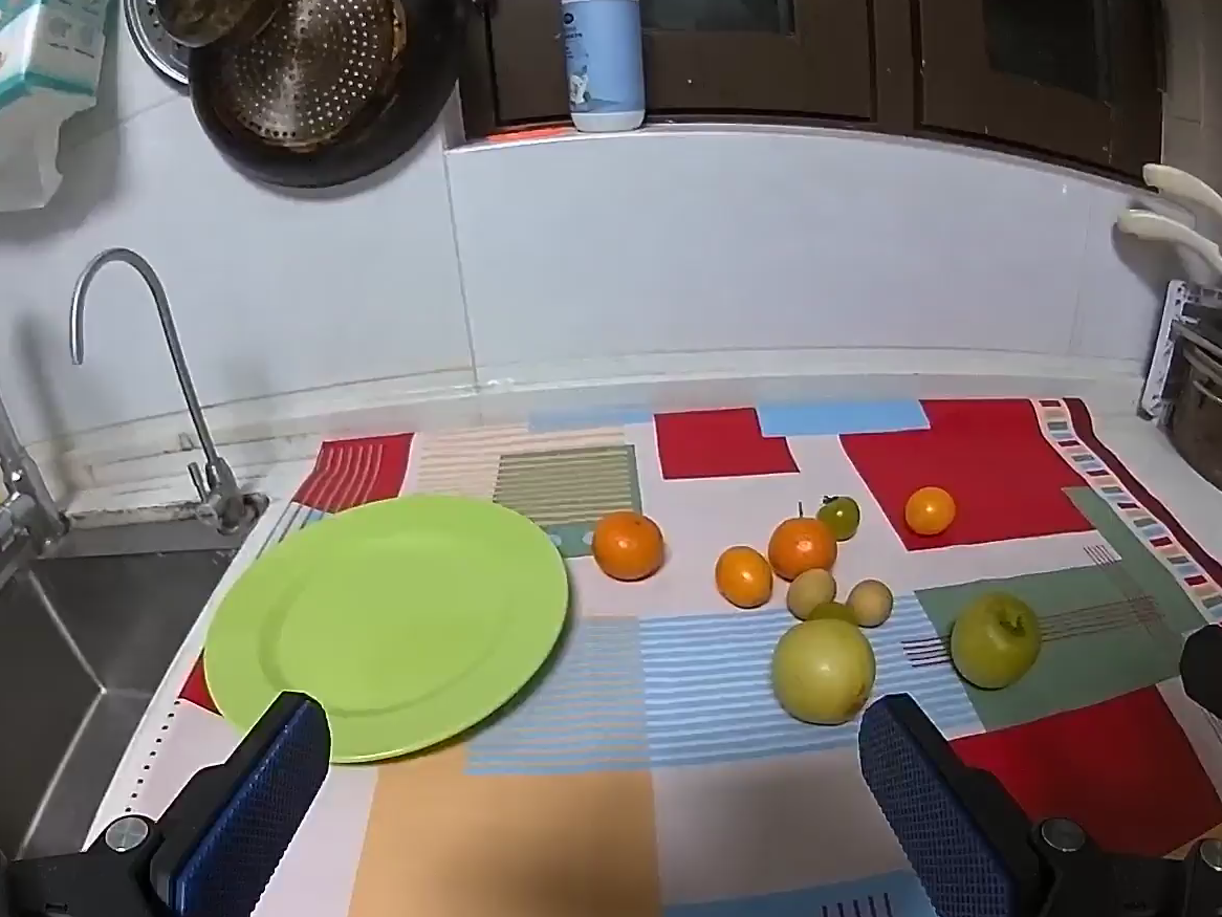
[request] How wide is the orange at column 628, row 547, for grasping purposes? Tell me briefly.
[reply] Somewhere near 4.1 cm.
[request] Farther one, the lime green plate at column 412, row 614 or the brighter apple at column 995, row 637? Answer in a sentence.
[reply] That would be the lime green plate.
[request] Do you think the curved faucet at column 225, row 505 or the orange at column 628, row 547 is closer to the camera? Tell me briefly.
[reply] The orange, by the look of it.
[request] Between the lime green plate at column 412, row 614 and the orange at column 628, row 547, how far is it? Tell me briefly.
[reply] 13.2 cm
